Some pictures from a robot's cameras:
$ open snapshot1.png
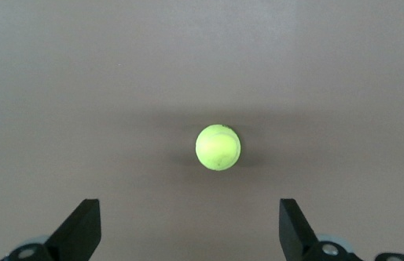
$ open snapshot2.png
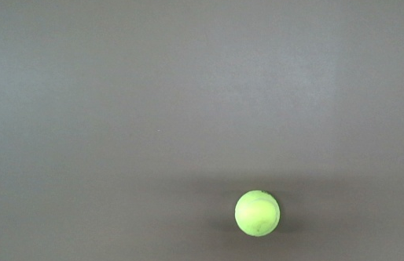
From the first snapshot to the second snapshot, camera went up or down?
Up
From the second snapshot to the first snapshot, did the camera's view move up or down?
Down
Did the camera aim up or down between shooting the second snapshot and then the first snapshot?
Down
